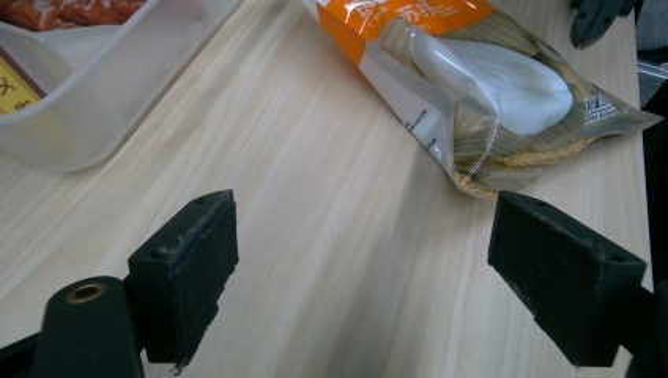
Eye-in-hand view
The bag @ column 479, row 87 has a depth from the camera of 15.4 cm.
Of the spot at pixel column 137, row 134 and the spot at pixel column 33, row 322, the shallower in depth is the spot at pixel column 33, row 322.
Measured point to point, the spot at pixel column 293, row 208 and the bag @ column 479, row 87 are 10.2 cm apart.
